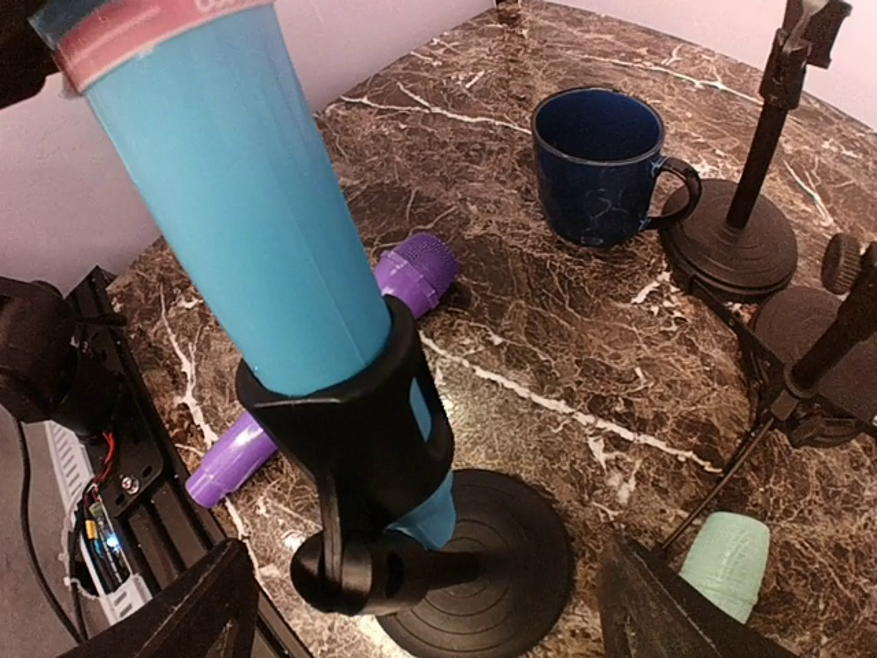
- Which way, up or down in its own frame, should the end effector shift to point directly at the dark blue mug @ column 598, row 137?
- up
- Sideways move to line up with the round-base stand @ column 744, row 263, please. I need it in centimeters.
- right: 21.5 cm
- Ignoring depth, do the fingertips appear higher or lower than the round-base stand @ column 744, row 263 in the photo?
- lower
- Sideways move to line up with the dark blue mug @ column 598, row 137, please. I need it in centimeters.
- right: 12.5 cm
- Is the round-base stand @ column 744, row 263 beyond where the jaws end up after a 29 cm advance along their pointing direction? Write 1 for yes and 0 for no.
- 0
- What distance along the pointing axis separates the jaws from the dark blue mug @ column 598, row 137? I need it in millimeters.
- 279 mm
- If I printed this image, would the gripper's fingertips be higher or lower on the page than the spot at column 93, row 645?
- higher
